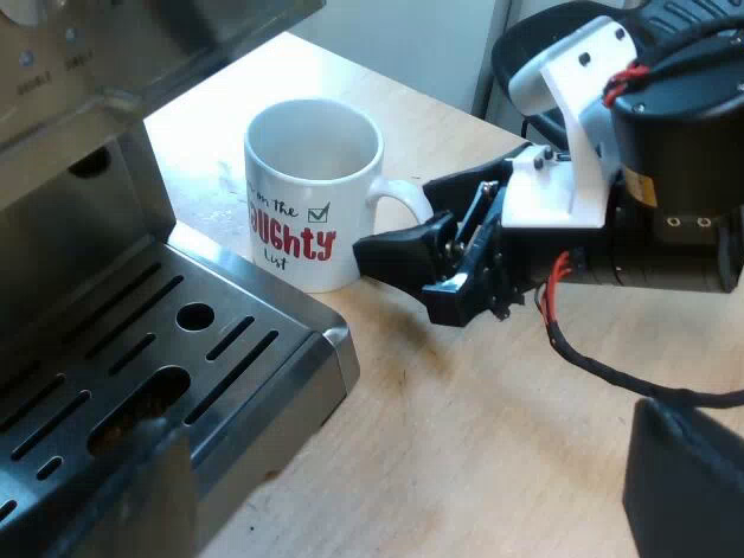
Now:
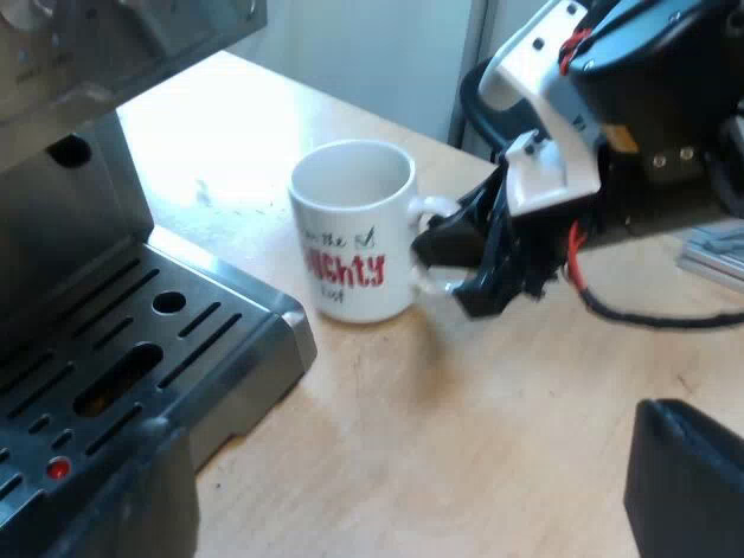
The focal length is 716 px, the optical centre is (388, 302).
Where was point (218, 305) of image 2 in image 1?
[251, 320]
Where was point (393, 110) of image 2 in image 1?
[416, 72]
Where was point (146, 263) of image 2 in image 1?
[168, 268]
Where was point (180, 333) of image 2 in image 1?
[209, 355]
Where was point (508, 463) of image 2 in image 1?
[577, 504]
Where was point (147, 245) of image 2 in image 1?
[168, 246]
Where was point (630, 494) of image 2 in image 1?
on the gripper
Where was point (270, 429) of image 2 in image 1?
[308, 459]
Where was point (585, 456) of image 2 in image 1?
hidden
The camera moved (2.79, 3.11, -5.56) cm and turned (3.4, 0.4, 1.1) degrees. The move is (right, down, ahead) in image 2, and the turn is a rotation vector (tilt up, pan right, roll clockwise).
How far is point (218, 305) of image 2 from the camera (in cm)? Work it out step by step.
Match in image 1: (251, 320)
Lens distortion: small
Corrected for the turn = (251, 320) rotated by (-3.4, -0.4, -1.1) degrees = (246, 365)
Shift in y = 365 - 305 = 60 px
Pixels from centre = 365 - 302 = 63 px
Depth = (focal length · move down - pixels from centre · move ahead) / shift = (716 · 3.11 - 63 · (-5.56)) / 60 = (2226.76 - (-350.28)) / 60 = 2577.04 / 60 = 43.0 cm
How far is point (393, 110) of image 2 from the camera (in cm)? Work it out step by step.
Match in image 1: (416, 72)
Lens distortion: small
Corrected for the turn = (416, 72) rotated by (-3.4, -0.4, -1.1) degrees = (407, 118)
Shift in x = 407 - 393 = 14 px
Pixels from centre = 407 - 388 = 19 px
Depth = (focal length · move right - pixels from centre · move ahead) / shift = (716 · 2.79 - 19 · (-5.56)) / 14 = (1997.64 - (-105.64)) / 14 = 2103.28 / 14 = 150.2 cm
